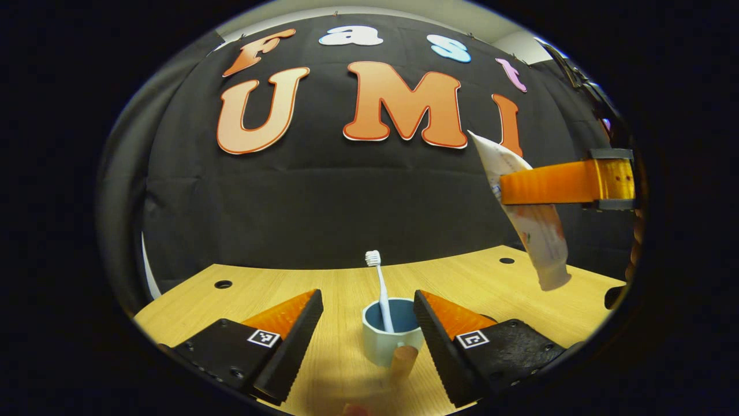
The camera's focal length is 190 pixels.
the pale cup seen at (381, 341)/the spot at (286, 340) farther from lens: the pale cup seen at (381, 341)
the spot at (495, 209) z-depth: 624 millimetres
the spot at (218, 267) camera distance: 474 millimetres
depth reading for the wooden desktop seen at (288, 277): 485 millimetres
the spot at (446, 123) depth from viewpoint: 498 millimetres
depth margin the spot at (260, 162) over the spot at (358, 345): 214 millimetres
depth reading for the spot at (299, 91): 403 millimetres
